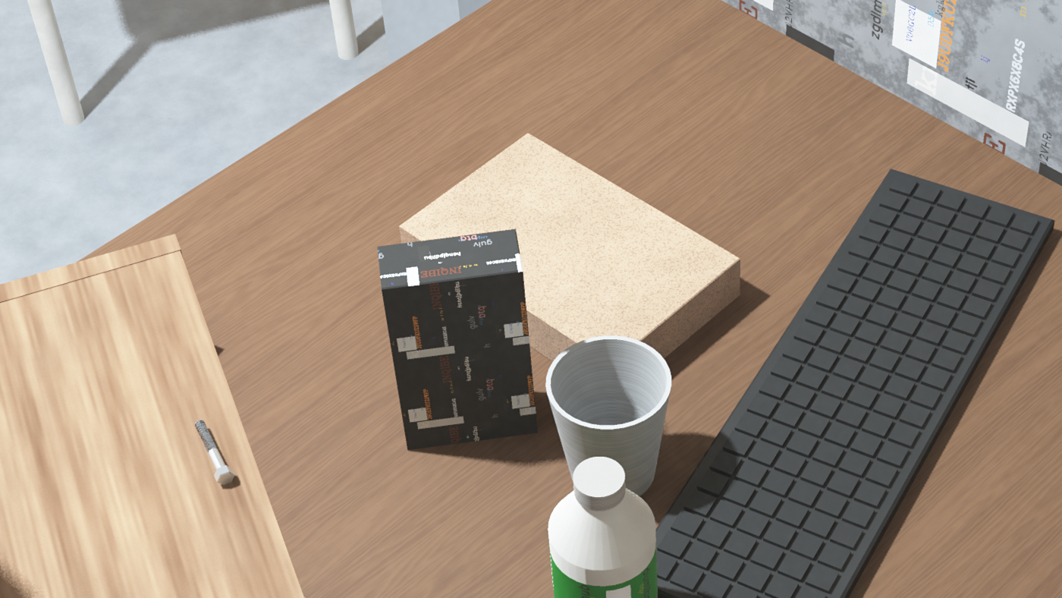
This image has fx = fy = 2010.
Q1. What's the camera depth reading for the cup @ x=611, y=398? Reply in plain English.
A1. 1.35 m, roughly.

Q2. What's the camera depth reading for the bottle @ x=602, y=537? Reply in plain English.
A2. 1.17 m, roughly.

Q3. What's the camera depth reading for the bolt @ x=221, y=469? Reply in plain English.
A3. 0.95 m, roughly.

